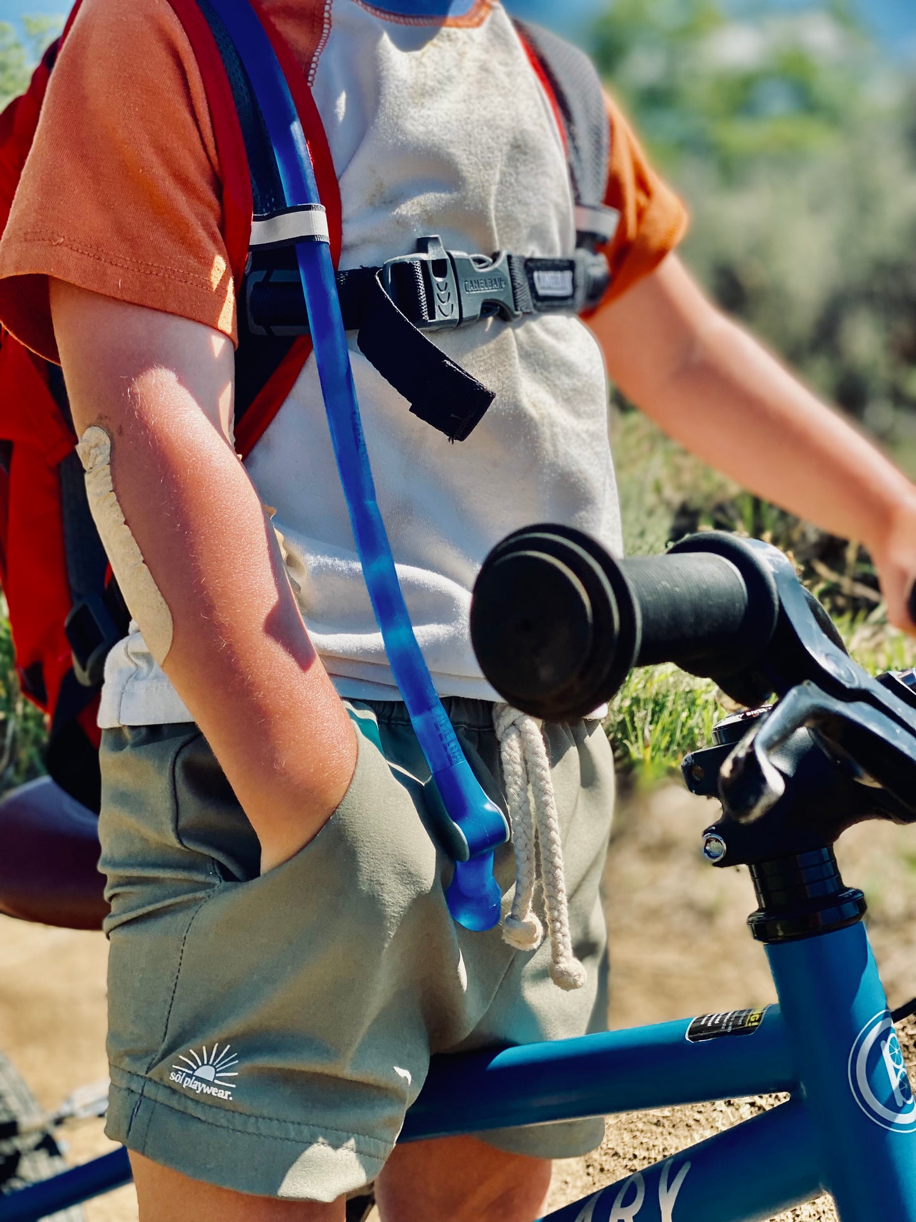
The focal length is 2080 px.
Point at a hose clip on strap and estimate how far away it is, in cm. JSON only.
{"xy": [290, 227], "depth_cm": 85.6}
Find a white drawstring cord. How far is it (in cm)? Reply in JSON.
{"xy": [532, 841], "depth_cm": 89.2}
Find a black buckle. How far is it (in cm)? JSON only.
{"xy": [449, 286], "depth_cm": 90.9}
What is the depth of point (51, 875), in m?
1.144
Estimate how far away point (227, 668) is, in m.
0.817
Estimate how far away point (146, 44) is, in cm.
85.1
